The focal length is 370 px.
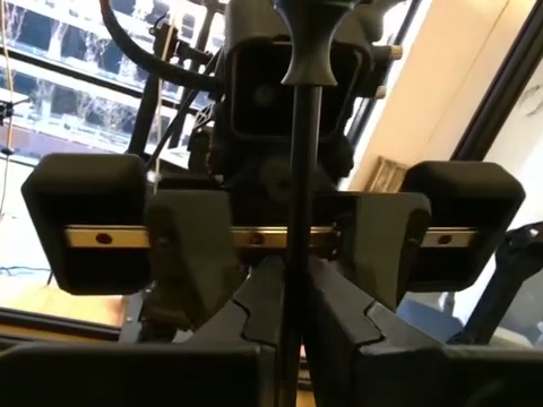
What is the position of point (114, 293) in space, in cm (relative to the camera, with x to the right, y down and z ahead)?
(-7.0, 4.0, 15.9)

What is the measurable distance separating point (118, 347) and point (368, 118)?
366.8cm

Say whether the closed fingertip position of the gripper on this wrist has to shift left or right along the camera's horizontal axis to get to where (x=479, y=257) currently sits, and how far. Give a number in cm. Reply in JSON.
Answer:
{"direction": "right", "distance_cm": 8.9}

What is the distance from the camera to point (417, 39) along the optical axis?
314.1 centimetres

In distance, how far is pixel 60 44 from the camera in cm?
276.2

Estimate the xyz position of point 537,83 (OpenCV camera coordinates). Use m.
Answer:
(2.146, -0.972, 3.039)

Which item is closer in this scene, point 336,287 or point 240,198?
point 336,287

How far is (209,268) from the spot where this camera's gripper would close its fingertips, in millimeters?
31

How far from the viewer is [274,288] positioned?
8.0cm

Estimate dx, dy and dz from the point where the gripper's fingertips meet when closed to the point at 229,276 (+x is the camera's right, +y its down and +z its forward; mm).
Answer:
(-20, 5, 17)

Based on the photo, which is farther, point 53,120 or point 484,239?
point 53,120

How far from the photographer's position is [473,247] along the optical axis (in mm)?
168

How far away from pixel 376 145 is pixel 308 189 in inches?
139.36

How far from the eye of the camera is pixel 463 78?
3.035 meters

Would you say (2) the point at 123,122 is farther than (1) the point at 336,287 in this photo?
Yes

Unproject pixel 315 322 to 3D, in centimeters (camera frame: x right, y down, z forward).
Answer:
(0.9, 2.6, 8.0)

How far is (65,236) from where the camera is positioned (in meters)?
0.137

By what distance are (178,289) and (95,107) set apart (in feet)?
10.839

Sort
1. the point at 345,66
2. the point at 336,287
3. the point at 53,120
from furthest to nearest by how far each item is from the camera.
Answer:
the point at 53,120 → the point at 345,66 → the point at 336,287

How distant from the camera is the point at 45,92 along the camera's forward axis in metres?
2.836

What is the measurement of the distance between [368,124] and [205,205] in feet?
11.652

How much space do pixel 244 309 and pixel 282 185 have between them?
0.094m

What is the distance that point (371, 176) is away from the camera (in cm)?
353.8

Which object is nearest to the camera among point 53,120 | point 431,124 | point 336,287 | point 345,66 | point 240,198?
point 336,287

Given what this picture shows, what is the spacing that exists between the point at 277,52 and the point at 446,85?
343.6cm

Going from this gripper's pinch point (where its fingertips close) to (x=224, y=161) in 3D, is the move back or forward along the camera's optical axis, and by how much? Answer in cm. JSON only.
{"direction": "forward", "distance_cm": 5.4}

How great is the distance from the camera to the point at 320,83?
0.084 metres
